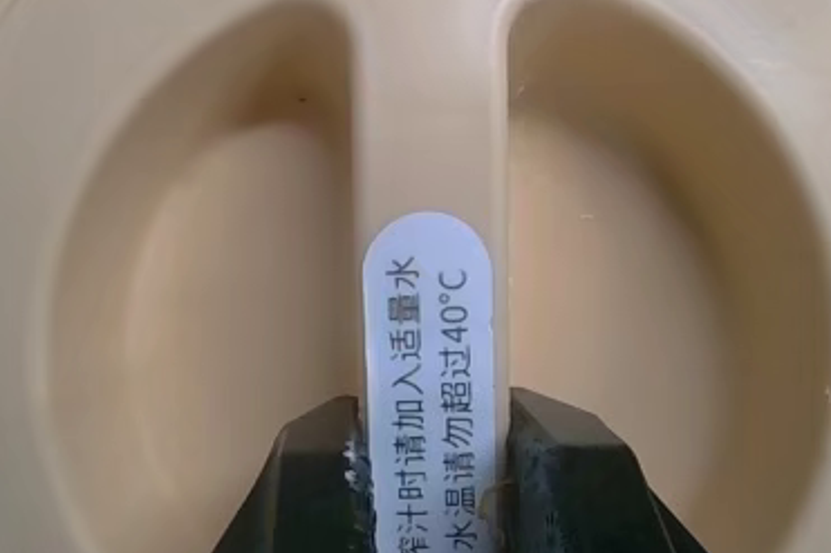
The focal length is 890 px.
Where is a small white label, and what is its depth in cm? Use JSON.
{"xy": [431, 404], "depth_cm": 8.8}
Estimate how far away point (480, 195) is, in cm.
8.8
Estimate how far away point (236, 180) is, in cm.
11.0
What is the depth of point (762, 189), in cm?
9.5
